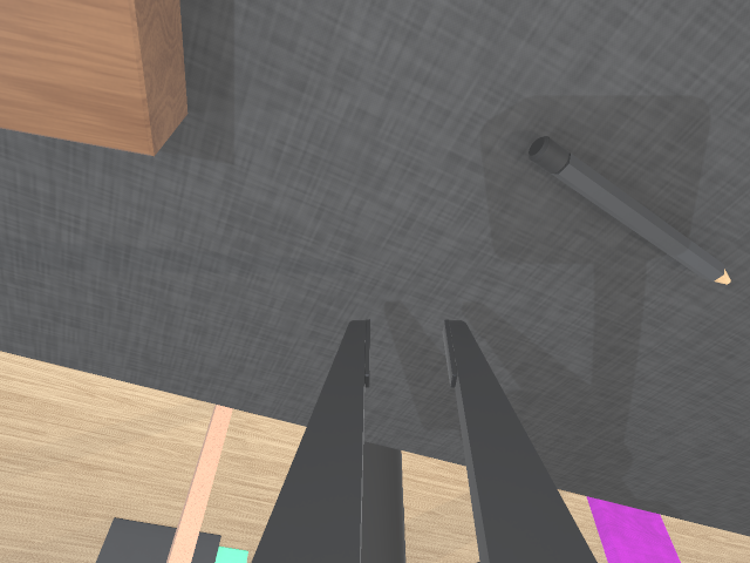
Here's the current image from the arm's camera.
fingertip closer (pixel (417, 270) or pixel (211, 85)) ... Pixel (417, 270).
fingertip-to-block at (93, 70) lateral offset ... 0.068 m left.
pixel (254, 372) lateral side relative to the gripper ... Left.
